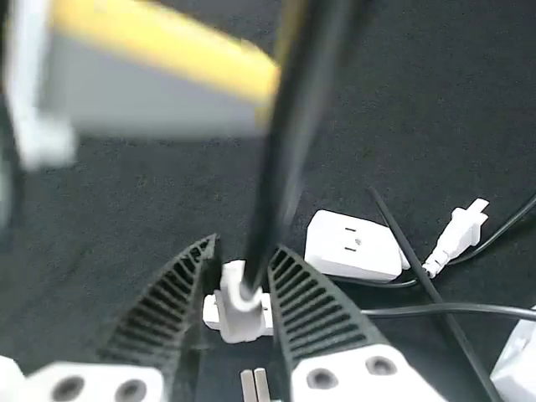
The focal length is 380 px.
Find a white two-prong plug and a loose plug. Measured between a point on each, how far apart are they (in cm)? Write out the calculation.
White two-prong plug: at (238, 303), depth ≈ 11.3 cm
Loose plug: at (458, 234), depth ≈ 20.3 cm
Offset in the image plane ≈ 11.2 cm
Depth offset = 20.3 - 11.3 = 9.0 cm
Straight-line distance = √(offset in the image plane² + depth offset²) = √(11.2² + 9.0²) = 14.4 cm
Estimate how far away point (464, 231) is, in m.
0.20
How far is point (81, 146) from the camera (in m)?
0.30
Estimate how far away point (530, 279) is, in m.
0.20
